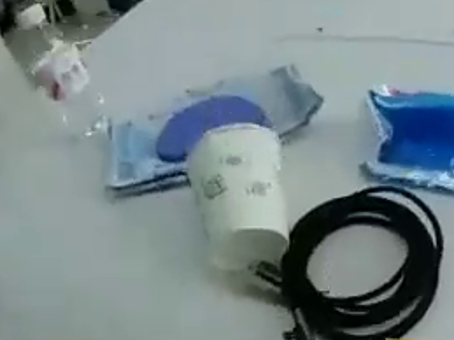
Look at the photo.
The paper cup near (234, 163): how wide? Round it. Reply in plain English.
The paper cup near (234, 163) is approximately 0.05m in width.

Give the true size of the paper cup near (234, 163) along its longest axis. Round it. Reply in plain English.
The physical length of the paper cup near (234, 163) comes to roughly 0.10m.

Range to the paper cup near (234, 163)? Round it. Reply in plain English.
The picture puts the paper cup near (234, 163) at a depth of 0.24m.

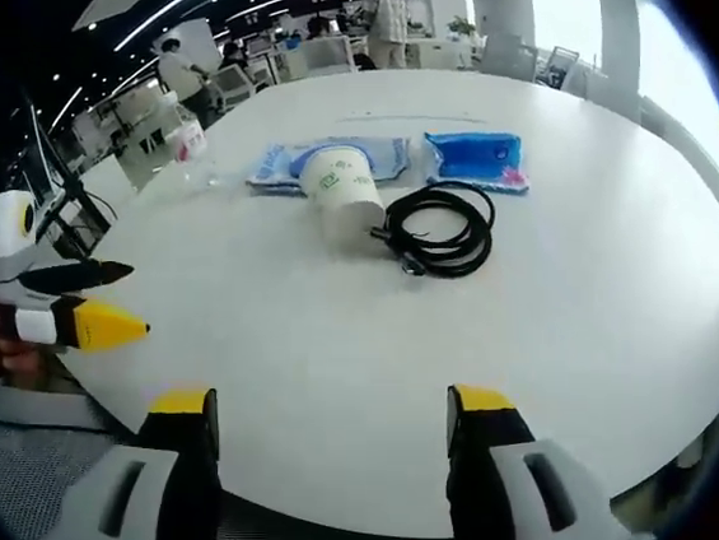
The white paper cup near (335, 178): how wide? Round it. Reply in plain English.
The white paper cup near (335, 178) is approximately 0.05m in width.

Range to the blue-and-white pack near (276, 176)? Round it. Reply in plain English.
The picture puts the blue-and-white pack near (276, 176) at a depth of 0.33m.

